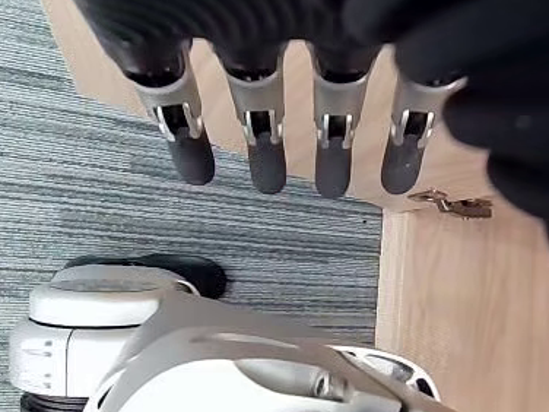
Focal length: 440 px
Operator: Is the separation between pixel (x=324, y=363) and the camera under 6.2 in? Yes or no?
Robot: Yes
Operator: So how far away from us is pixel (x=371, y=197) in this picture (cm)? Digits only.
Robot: 61.0
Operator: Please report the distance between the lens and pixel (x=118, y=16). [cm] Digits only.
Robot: 8.0
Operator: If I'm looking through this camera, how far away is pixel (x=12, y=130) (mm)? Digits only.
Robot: 569
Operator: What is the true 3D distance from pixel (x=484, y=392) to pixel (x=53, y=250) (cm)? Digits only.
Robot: 62.9
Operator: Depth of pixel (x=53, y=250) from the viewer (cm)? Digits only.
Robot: 56.2
